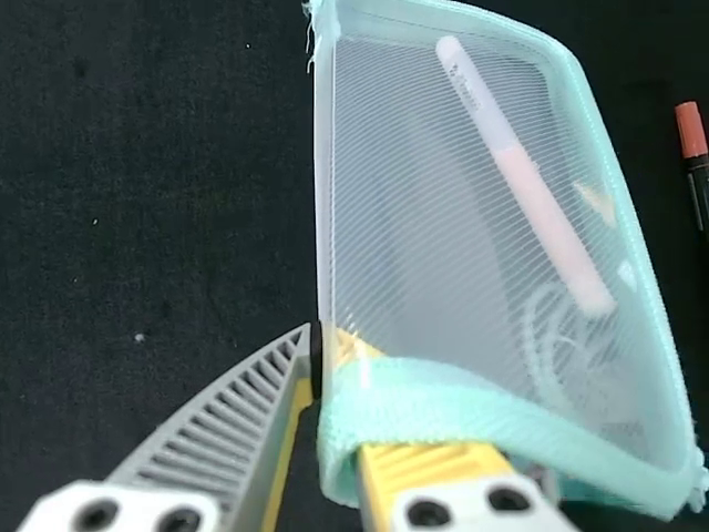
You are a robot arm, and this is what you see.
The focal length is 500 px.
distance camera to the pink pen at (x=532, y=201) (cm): 18.0
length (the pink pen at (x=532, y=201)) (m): 0.122
